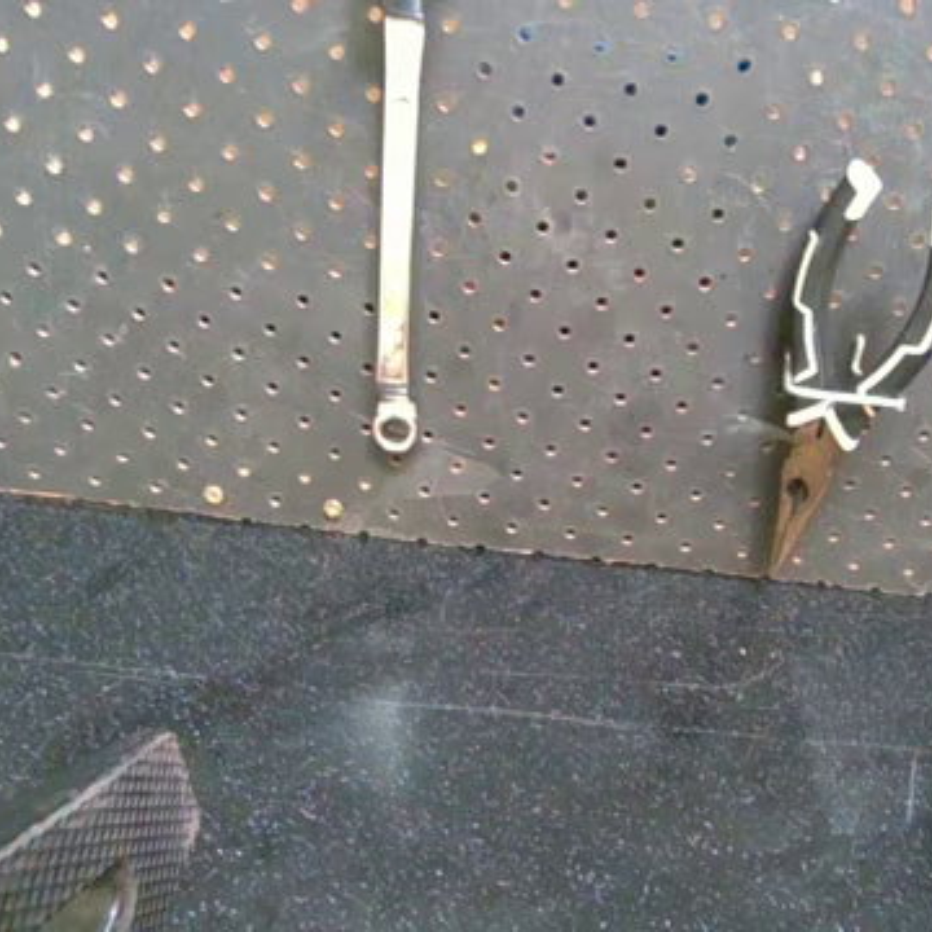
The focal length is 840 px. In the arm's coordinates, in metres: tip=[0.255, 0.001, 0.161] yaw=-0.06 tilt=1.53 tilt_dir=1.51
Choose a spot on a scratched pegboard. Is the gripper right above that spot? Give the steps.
Scratched pegboard: pixel (71, 177)
Spot straight below the gripper: below the picture
Offset right in the picture ≈ -0.207 m
Offset up in the picture ≈ 0.248 m
Picture right, in the arm's axes = (cos(yaw), sin(yaw)) = (cos(-0.06), sin(-0.06)) = (0.998, -0.060)
Picture up, in the arm's axes = (-sin(yaw), cos(yaw)) = (0.060, 0.998)
Move = offset right × picture right + offset up × picture up = -0.207 × (0.998, -0.060) + 0.248 × (0.060, 0.998) = (-0.192, 0.260) m
Goal = tip + move = (0.255, 0.001) + (-0.192, 0.260) = (0.063, 0.261) m
Length of the move = √((-0.192)² + 0.260²) = 0.323 m
Lined up (within 0.02 m)? 0.323 ≥ 0.02, so no
